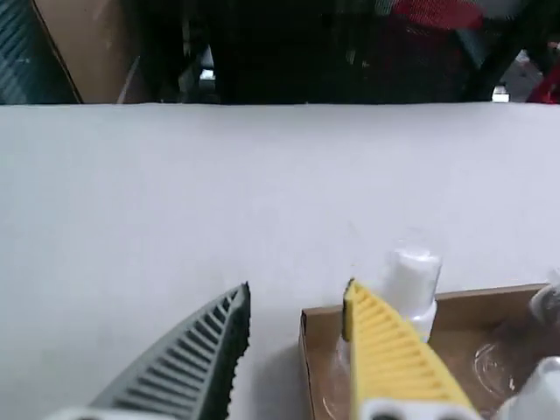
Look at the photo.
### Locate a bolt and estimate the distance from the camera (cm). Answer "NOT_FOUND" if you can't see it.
NOT_FOUND

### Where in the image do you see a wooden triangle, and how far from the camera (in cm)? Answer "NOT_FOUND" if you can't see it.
NOT_FOUND

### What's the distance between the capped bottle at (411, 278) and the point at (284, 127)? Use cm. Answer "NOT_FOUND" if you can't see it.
27.8 cm

